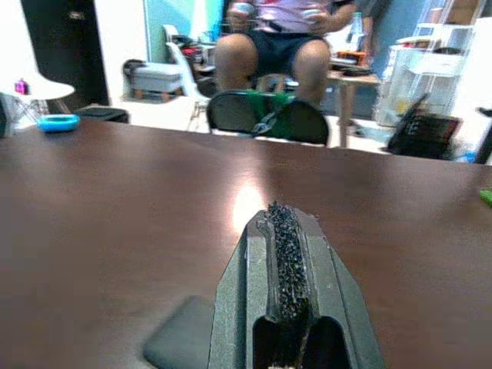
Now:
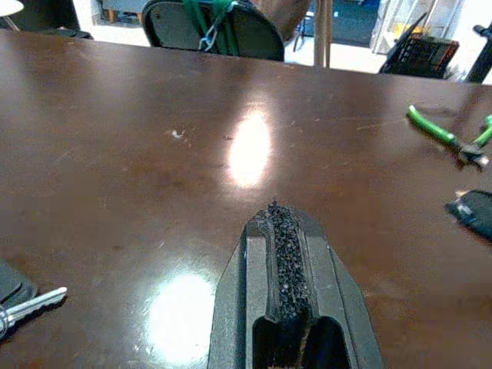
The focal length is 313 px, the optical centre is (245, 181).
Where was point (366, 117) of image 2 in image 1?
[447, 199]
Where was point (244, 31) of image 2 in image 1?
[297, 119]
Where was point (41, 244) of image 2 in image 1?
hidden
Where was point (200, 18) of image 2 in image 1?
[260, 108]
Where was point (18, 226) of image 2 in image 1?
hidden
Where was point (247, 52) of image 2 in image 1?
[296, 135]
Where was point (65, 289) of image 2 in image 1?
hidden
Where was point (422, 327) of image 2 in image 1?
out of view
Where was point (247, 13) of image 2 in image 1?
[301, 105]
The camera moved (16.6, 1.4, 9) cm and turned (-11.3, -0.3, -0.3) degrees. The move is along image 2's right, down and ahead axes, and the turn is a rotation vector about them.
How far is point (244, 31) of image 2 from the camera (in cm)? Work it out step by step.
In image 1: (297, 119)
Lens distortion: small
Corrected for the turn = (297, 119) rotated by (11.3, 0.3, 0.3) degrees = (302, 52)
Disparity in x = 302 − 244 = 58 px
Pixels from centre = 302 − 245 = 57 px
Depth = (focal length × move right − pixels from centre × move ahead) / disparity = (313 × 16.6 − 57 × 9) / 58 = (5195.8 − 513) / 58 = 4682.8 / 58 = 80.7 cm
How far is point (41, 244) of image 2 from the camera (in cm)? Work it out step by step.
In image 1: hidden, so can't triangulate
Depth by eye ≈ 21.1 cm
